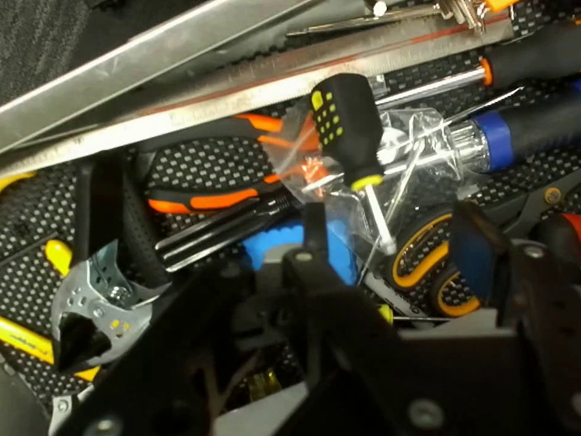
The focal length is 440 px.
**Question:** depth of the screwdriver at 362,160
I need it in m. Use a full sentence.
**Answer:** Looking through the camera, the screwdriver at 362,160 is about 0.194 m away.

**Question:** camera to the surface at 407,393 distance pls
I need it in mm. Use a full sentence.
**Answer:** Seen from the camera, the surface at 407,393 lies at a depth of 67 mm.

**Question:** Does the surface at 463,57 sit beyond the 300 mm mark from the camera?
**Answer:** No.

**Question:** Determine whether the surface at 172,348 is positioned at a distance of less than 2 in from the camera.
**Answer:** No.

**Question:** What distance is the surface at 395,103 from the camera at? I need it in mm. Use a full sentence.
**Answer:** In this image, the depth of the surface at 395,103 is roughly 220 mm.

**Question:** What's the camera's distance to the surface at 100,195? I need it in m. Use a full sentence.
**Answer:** In camera coordinates, the surface at 100,195 has a depth of 0.239 m.

